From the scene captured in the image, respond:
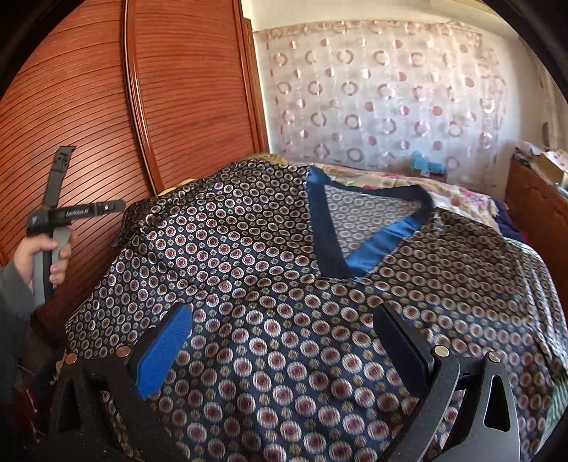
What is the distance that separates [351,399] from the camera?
0.492 ft

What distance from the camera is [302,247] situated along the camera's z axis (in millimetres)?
335

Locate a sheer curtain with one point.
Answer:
(383, 92)

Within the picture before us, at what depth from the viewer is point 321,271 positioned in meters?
0.294

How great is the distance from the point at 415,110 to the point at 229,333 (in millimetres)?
2076

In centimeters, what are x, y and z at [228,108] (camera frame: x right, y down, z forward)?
(-28.7, -71.6, 100.7)

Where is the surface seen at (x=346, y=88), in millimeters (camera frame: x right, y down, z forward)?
(571, -1385, 1584)

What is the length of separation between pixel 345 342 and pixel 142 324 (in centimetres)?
24.6

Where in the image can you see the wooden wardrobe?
[88, 106]

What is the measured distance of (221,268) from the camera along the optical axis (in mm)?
297

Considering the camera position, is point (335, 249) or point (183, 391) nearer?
point (183, 391)

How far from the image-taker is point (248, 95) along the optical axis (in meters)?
1.097

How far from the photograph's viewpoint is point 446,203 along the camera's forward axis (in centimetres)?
90.8

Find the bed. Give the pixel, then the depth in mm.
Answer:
(458, 198), 925 mm

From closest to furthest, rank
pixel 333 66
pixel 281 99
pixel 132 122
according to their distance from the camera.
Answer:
pixel 132 122 → pixel 333 66 → pixel 281 99

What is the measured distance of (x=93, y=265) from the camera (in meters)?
0.570

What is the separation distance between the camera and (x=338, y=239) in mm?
346

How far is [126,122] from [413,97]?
6.573ft

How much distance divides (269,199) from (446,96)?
1.943 m
